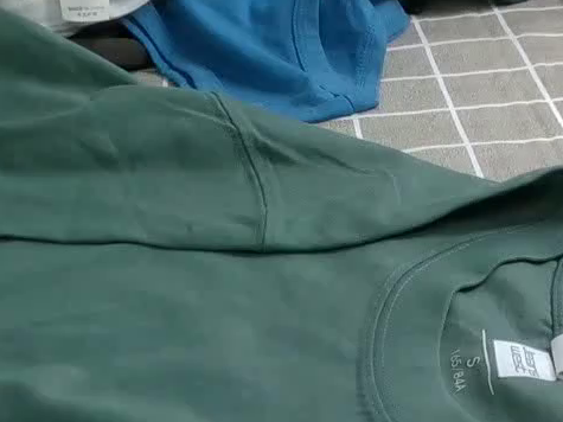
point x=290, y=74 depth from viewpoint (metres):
0.56
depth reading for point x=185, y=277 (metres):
0.43
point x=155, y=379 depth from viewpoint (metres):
0.37
